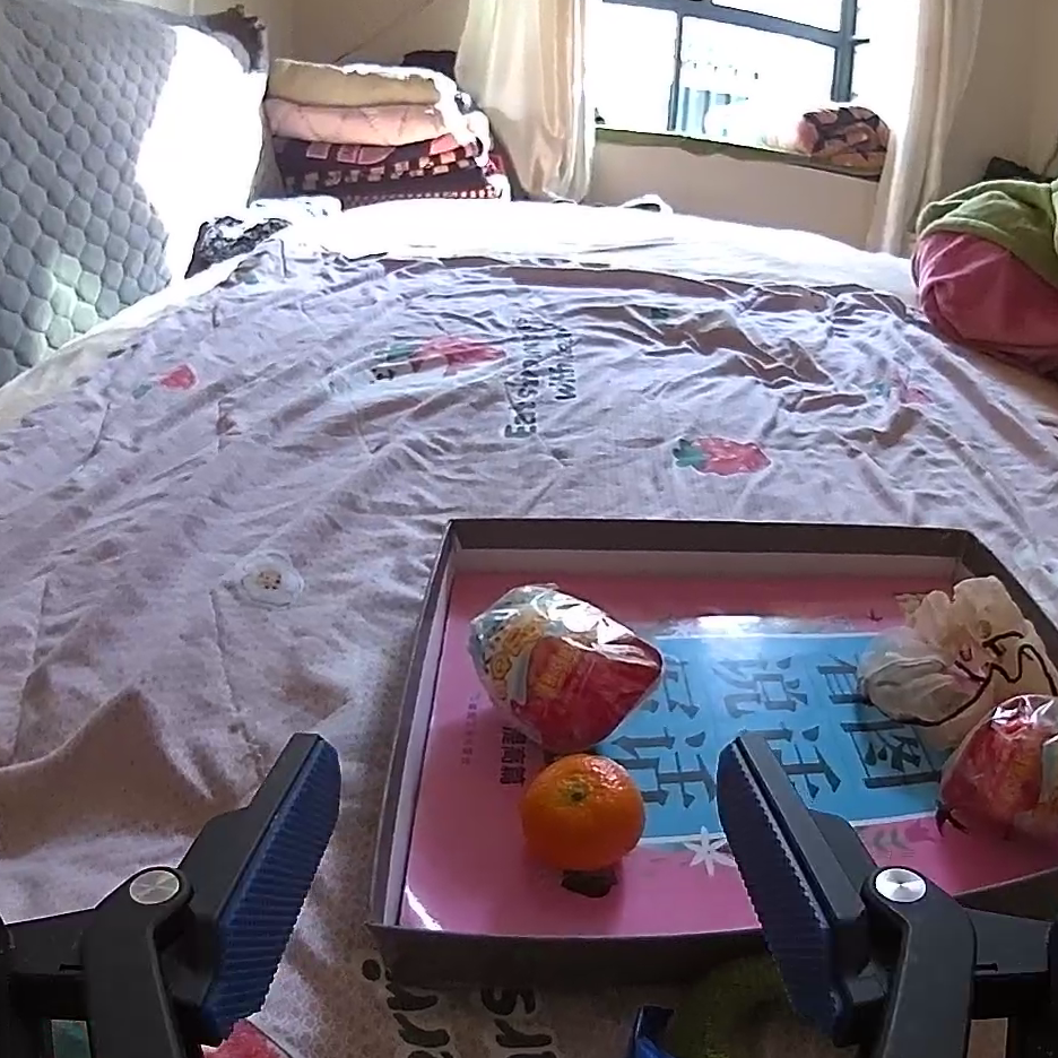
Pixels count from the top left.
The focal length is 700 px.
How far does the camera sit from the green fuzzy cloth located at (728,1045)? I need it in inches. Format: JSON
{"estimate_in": 6.1}
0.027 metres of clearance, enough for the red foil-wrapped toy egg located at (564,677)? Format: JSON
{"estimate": false}
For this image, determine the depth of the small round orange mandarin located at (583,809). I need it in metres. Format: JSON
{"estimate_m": 0.208}
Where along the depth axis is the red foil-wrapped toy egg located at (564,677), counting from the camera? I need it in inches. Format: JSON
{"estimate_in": 9.6}
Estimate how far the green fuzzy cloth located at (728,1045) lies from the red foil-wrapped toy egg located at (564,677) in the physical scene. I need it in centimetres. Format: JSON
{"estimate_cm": 13.5}
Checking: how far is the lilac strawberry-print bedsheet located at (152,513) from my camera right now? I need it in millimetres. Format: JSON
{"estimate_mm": 377}
